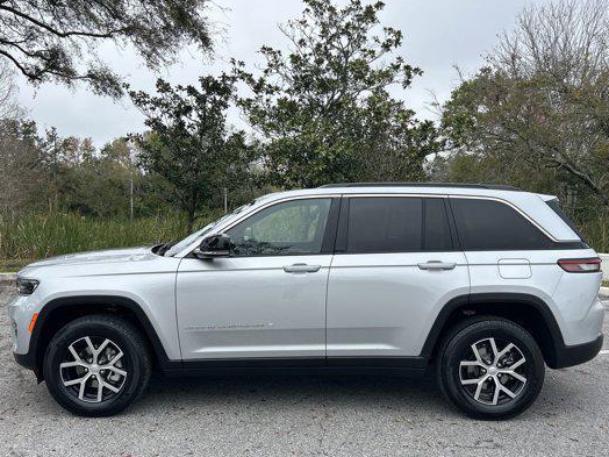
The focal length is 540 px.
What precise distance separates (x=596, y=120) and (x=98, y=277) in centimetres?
1408

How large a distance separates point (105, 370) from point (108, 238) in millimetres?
10251

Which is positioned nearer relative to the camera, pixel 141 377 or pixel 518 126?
pixel 141 377

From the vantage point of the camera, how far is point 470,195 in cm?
428

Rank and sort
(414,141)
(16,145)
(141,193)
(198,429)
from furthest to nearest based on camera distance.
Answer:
1. (16,145)
2. (141,193)
3. (414,141)
4. (198,429)

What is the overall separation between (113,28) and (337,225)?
14425 millimetres

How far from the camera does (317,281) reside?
3.98m

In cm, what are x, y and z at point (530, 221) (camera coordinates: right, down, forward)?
(172, -5, 418)

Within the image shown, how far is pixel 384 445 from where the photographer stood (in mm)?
3587

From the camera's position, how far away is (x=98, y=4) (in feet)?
50.5

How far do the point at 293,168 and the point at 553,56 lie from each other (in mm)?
10630

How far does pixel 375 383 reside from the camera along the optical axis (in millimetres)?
4841

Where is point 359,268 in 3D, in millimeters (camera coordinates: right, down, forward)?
(406, 293, 4013)

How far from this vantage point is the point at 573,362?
4067 millimetres

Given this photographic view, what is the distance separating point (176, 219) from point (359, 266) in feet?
35.2

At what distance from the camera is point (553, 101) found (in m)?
16.2

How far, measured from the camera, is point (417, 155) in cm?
1374

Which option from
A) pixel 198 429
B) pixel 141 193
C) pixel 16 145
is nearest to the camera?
pixel 198 429

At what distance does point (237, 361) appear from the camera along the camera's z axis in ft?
13.1

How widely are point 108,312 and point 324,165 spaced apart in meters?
9.21

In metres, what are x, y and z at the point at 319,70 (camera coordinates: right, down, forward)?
(0.37, -4.08, 14.19)

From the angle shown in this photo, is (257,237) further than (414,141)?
No
